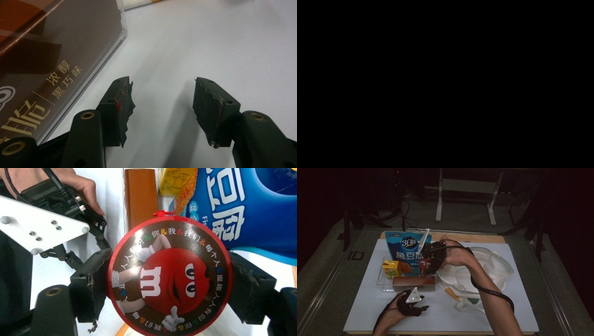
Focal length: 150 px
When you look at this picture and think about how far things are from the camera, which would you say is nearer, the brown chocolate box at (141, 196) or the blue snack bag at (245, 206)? blue snack bag
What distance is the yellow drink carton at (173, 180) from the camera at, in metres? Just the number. 0.244
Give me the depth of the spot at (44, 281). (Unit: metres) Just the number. 0.265
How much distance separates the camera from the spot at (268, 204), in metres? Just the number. 0.118
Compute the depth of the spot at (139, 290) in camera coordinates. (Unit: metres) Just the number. 0.081
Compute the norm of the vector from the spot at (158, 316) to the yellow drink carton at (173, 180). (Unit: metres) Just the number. 0.224
